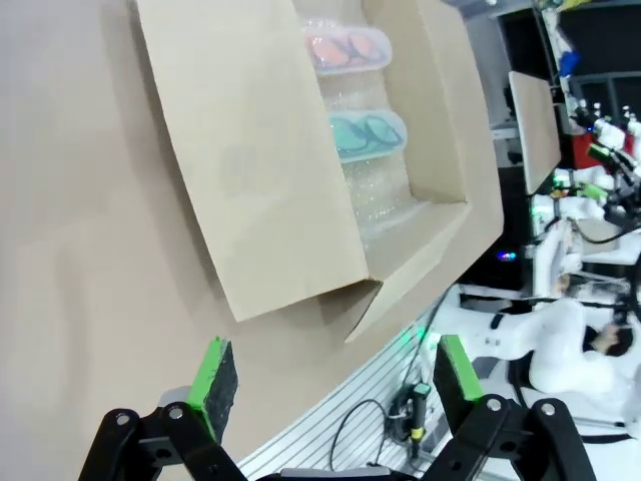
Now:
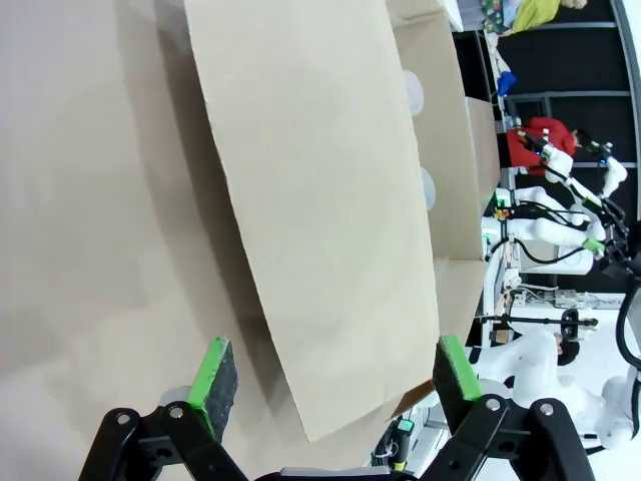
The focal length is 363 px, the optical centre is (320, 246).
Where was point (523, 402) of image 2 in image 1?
[540, 372]
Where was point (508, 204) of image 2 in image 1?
[566, 185]
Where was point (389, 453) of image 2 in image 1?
[402, 415]
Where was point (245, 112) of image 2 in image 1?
[173, 62]
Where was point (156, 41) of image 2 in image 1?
[127, 27]
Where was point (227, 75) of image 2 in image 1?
[162, 41]
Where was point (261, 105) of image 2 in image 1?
[184, 56]
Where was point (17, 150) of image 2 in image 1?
[38, 96]
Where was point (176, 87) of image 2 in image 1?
[141, 54]
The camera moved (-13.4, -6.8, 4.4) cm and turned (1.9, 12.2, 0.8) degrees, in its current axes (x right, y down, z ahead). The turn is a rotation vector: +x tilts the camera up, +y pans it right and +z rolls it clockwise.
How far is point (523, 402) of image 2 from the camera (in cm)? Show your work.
Match in image 1: (540, 372)
Lens distortion: too large to triangulate
Estimated depth: about 70.0 cm
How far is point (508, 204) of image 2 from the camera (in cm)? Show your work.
Match in image 1: (566, 185)
Lens distortion: too large to triangulate
Estimated depth: about 246.5 cm
